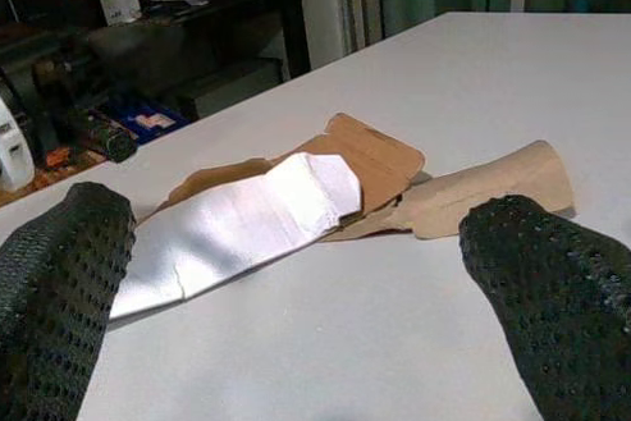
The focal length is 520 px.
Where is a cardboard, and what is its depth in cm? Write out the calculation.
Pixel: (433, 207)
Edges: (364, 218), (565, 172)
Size in pixels = √((565 − 364)² + (218 − 172)²) = 206 px
Physical size ≈ 11.2 cm
Distance from the camera = focal length × physical size ÷ size in pixels = 520 × 11.2 ÷ 206 = 28.3 cm
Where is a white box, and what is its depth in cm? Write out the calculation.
Pixel: (120, 0)
Edges: (104, 10), (137, 0)
Size in pixels = √((137 − 104)² + (10 − 0)²) = 34 px
Physical size ≈ 8.7 cm
Distance from the camera = focal length × physical size ÷ size in pixels = 520 × 8.7 ÷ 34 = 133.1 cm
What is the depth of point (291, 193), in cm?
30.4
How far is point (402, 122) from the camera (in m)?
0.436
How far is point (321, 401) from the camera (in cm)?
20.3
